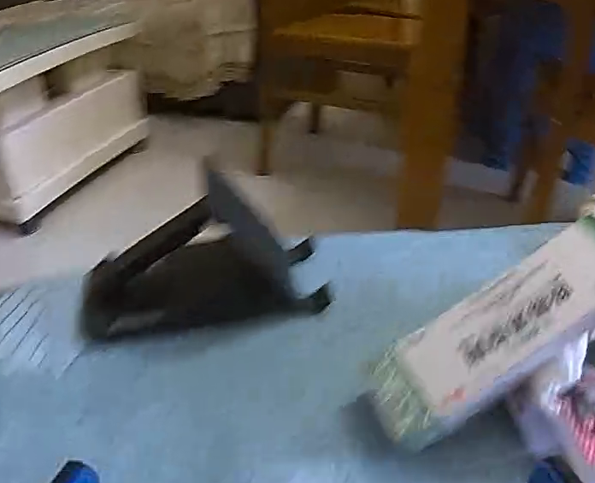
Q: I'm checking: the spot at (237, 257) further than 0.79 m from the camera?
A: no
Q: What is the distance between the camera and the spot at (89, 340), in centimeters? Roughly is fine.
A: 30 cm
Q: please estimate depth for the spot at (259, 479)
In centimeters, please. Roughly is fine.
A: 23 cm
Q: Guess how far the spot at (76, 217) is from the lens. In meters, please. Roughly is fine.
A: 1.34 m
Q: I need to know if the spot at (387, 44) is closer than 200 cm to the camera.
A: yes
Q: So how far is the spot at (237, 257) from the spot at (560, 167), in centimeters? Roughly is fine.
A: 84 cm
